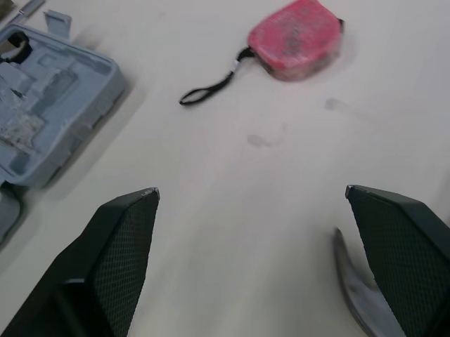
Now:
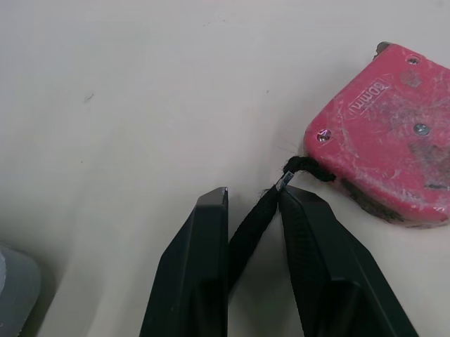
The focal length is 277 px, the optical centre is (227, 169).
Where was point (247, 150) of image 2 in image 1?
[226, 45]
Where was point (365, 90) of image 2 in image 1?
[280, 14]
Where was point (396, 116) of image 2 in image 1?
[287, 26]
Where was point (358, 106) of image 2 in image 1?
[274, 21]
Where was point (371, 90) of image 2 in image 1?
[283, 14]
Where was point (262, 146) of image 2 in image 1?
[234, 44]
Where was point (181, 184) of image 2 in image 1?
[191, 57]
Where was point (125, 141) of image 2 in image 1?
[172, 37]
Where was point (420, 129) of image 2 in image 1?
[294, 32]
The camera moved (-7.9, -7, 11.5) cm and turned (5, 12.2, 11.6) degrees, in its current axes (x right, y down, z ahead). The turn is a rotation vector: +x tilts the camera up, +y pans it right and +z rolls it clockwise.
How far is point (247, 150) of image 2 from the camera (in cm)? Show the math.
In image 1: (226, 45)
Lens distortion: small
Without the rotation = (226, 45) rotated by (-5, -12.2, -11.6) degrees = (145, 78)
Parallax in x = 145 - 247 = -102 px
Pixels from centre = 145 - 227 = -82 px
Depth = (focal length × move right - pixels from centre × move ahead) / parallax = (277 × (-7.9) - (-82) × 11.5) / (-102) = (-2188.3 - (-943)) / (-102) = -1245.3 / (-102) = 12.2 cm
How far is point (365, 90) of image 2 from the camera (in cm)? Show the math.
In image 1: (280, 14)
Lens distortion: small
Without the rotation = (280, 14) rotated by (-5, -12.2, -11.6) degrees = (192, 44)
Parallax in x = 192 - 365 = -173 px
Pixels from centre = 192 - 227 = -35 px
Depth = (focal length × move right - pixels from centre × move ahead) / parallax = (277 × (-7.9) - (-35) × 11.5) / (-173) = (-2188.3 - (-402.5)) / (-173) = -1785.8 / (-173) = 10.3 cm
